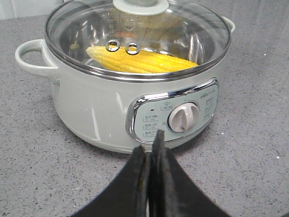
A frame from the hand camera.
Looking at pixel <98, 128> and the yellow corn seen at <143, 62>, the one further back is the yellow corn seen at <143, 62>.
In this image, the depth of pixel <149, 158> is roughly 12 centimetres.
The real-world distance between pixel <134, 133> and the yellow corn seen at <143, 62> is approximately 12 centimetres.
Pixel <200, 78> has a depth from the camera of 31 centimetres.
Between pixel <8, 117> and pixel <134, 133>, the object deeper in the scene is pixel <8, 117>.
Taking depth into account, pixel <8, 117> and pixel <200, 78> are 29 centimetres apart.
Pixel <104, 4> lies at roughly 43 centimetres from the camera.
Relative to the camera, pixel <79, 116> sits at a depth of 34 centimetres.
